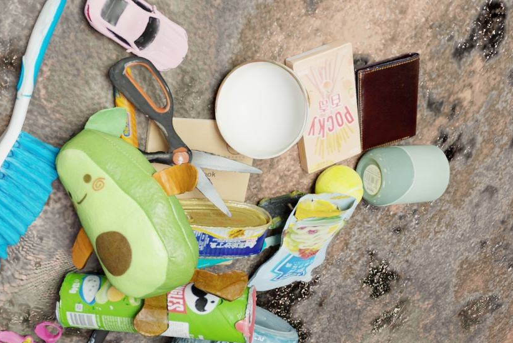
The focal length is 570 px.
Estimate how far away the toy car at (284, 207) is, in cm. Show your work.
Opposite edges: (257, 204), (304, 192)
Real size across the view ~ 6.8 cm
Apparent size = sqrt((304 - 257)**2 + (204 - 192)**2) = 49 px
Distance from the camera = focal length * real size / apparent size = 570 * 6.8 / 49 = 79.1 cm
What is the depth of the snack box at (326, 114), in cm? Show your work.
Opposite edges: (316, 47), (333, 164)
Real size across the view ~ 15.4 cm
Apparent size = sqrt((333 - 316)**2 + (164 - 47)**2) = 118 px
Distance from the camera = focal length * real size / apparent size = 570 * 15.4 / 118 = 74.4 cm
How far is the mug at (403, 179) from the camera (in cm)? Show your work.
Opposite edges: (356, 172), (449, 164)
Real size across the view ~ 13.3 cm
Apparent size = sqrt((449 - 356)**2 + (172 - 164)**2) = 93 px
Distance from the camera = focal length * real size / apparent size = 570 * 13.3 / 93 = 81.5 cm
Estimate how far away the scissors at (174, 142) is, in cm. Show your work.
Opposite edges: (118, 61), (231, 215)
Real size across the view ~ 21.8 cm
Apparent size = sqrt((231 - 118)**2 + (215 - 61)**2) = 191 px
Distance from the camera = focal length * real size / apparent size = 570 * 21.8 / 191 = 65.1 cm
